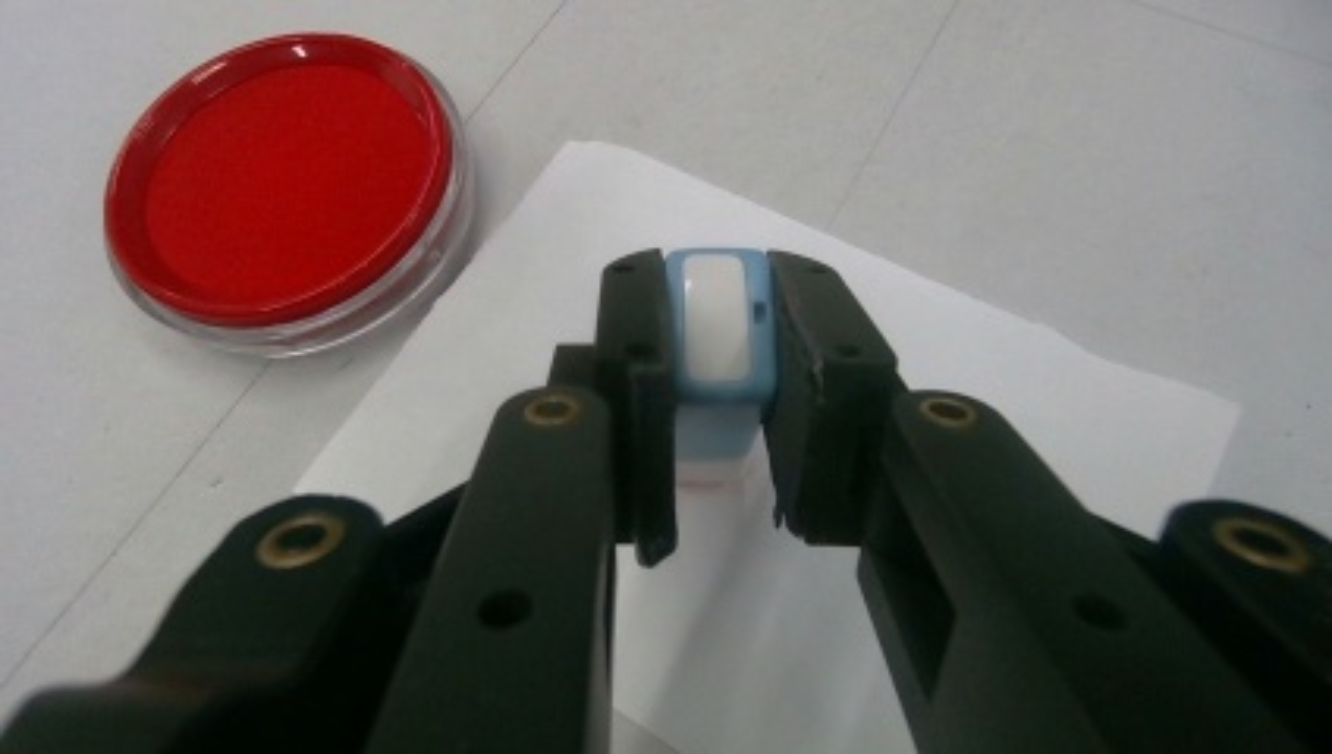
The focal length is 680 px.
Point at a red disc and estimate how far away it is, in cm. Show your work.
Position in the image: (284, 164)
Opposite edges: (117, 261), (437, 100)
Apparent size = sqrt((437 - 117)**2 + (261 - 100)**2) = 358 px
Real size ~ 7.4 cm
Depth = focal length * real size / apparent size = 680 * 7.4 / 358 = 14.1 cm
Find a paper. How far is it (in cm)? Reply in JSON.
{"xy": [752, 673], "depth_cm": 11.7}
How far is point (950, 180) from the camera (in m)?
0.153
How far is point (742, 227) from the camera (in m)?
0.151
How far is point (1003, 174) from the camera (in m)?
0.153
